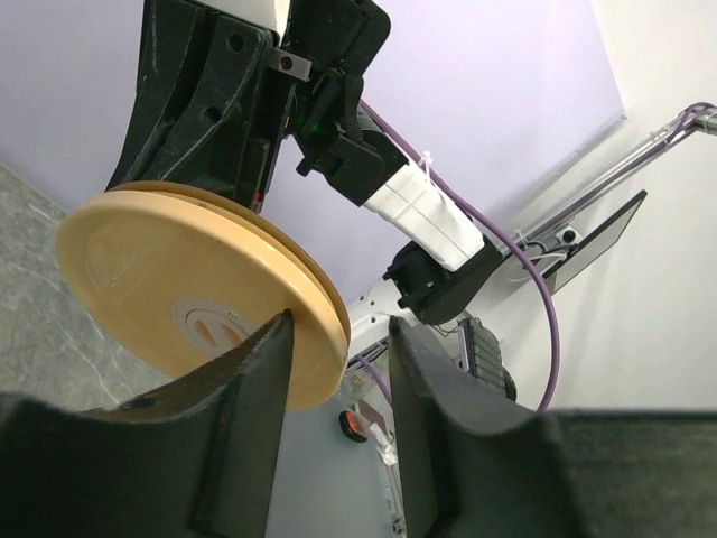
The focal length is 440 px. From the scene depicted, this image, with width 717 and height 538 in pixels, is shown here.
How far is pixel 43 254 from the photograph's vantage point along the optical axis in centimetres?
57.6

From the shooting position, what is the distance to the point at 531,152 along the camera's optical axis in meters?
0.857

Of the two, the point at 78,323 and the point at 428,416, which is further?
the point at 78,323

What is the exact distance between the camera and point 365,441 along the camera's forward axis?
3.207ft

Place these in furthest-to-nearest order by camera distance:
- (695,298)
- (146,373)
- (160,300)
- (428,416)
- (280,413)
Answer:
(695,298), (146,373), (160,300), (280,413), (428,416)

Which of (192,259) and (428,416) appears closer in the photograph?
(428,416)

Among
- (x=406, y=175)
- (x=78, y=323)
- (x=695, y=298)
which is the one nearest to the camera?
(x=406, y=175)

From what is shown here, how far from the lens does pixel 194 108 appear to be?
19.4cm

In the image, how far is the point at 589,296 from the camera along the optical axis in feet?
3.697

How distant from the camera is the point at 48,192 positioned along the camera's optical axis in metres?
0.672

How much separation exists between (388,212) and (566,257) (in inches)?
18.59

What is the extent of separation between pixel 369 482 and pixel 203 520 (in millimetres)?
929

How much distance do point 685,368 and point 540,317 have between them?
1.995 feet

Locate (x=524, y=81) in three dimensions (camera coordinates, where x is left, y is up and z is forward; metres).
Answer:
(-0.300, 0.340, 0.777)

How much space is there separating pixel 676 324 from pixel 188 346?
1.432 meters

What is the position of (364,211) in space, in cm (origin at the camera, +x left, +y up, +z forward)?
(-1.4, 11.4, 82.6)

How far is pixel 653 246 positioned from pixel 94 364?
1.187 meters

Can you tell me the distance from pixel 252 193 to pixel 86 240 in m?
0.101

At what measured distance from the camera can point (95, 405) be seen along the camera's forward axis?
0.499 m

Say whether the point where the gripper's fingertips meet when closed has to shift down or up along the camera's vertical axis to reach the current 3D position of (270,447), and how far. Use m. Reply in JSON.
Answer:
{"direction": "down", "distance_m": 0.027}

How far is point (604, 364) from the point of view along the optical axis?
127.7 centimetres

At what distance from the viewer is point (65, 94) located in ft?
2.073

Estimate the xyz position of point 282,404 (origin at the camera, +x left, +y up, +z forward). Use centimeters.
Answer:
(2.1, -3.8, 12.7)

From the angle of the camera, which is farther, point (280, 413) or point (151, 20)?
point (151, 20)

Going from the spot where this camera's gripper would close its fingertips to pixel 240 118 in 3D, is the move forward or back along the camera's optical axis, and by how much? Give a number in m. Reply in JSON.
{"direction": "forward", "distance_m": 0.059}

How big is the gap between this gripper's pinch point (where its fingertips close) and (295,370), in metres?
0.027

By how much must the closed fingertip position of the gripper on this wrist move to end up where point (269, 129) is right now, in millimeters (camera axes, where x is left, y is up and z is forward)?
(40, 92, 80)
